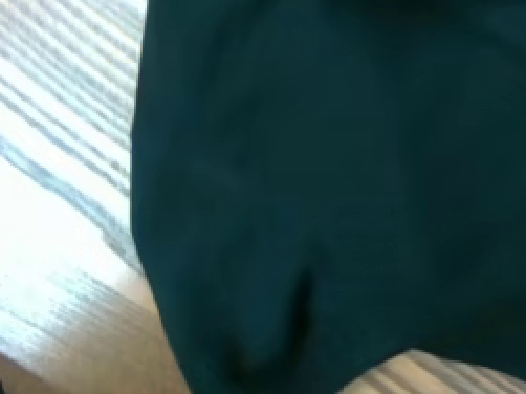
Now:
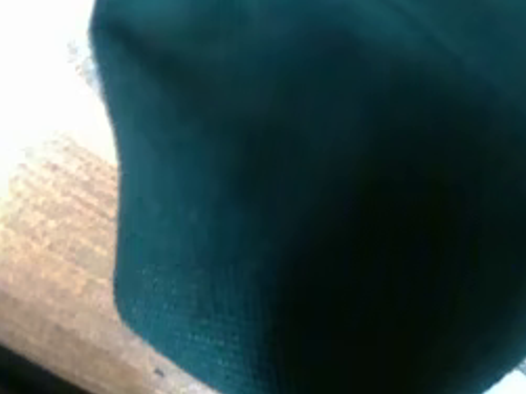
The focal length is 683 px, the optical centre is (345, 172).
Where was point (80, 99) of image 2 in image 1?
[119, 268]
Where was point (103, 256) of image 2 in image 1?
[141, 371]
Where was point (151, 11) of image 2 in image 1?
[147, 209]
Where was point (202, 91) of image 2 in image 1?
[173, 246]
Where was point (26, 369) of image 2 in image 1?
out of view
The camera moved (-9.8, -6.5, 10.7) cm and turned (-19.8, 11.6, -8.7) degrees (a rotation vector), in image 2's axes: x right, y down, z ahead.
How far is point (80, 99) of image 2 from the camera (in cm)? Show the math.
Same point in image 1: (119, 268)
Lens distortion: small
With the camera's turn undone = (119, 268) rotated by (19.8, -11.6, 8.7) degrees = (-50, -25)
Shift in x = -50 - 80 = -130 px
Pixels from centre = -50 - 345 = -395 px
Depth = (focal length * move right - pixels from centre * move ahead) / shift = (683 * (-9.8) - (-395) * 10.7) / (-130) = (-6693.4 - (-4226.5)) / (-130) = -2466.9 / (-130) = 19.0 cm
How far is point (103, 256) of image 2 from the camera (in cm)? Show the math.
Same point in image 1: (141, 371)
Lens distortion: small
With the camera's turn undone = (141, 371) rotated by (19.8, -11.6, 8.7) degrees = (-24, 91)
Shift in y = 91 - 256 = -165 px
Pixels from centre = 91 - 172 = -81 px
Depth = (focal length * move down - pixels from centre * move ahead) / shift = (683 * (-6.5) - (-81) * 10.7) / (-165) = (-4439.5 - (-866.7)) / (-165) = -3572.8 / (-165) = 21.7 cm
